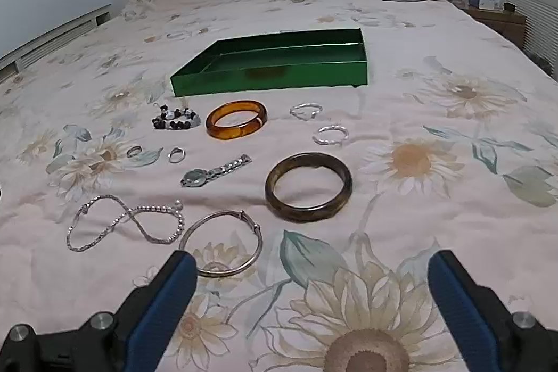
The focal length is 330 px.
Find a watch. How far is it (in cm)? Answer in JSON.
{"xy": [214, 172], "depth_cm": 31.5}
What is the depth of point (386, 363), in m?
0.16
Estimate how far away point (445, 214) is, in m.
0.24
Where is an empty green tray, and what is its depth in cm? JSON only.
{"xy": [265, 82], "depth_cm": 45.8}
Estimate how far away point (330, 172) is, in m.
0.30
